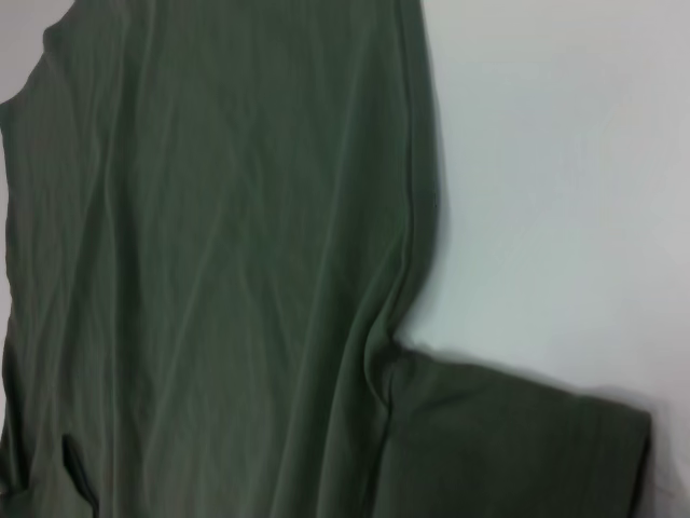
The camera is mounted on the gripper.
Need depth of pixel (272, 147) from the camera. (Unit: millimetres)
337 mm.
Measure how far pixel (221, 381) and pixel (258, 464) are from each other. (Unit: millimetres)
54 mm.
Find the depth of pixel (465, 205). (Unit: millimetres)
242 mm.
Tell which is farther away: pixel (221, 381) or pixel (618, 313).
Pixel (221, 381).
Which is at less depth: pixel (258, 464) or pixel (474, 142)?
Pixel (474, 142).
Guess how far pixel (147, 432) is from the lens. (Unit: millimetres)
391 mm.
